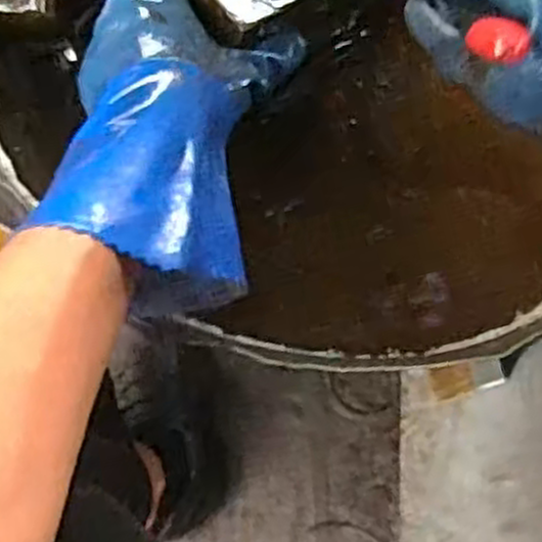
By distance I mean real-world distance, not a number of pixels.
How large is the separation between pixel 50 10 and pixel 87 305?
250mm

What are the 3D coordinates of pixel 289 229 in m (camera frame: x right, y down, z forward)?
(0.016, -0.033, 0.608)

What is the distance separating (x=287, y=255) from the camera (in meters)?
0.612

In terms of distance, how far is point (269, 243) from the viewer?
0.608 metres

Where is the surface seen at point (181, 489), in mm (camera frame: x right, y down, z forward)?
(-77, 195, 787)

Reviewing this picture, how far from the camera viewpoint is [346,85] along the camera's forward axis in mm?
574

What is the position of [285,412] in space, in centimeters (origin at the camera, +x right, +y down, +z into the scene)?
(1.9, 14.1, 84.5)

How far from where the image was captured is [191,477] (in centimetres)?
79.3

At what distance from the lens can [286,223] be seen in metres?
0.607

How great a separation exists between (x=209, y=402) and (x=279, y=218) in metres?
0.306

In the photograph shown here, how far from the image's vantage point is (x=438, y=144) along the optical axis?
583 mm

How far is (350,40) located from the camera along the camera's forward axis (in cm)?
56.1

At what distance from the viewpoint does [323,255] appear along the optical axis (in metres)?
0.614

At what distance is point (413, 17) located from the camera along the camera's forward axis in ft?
1.145
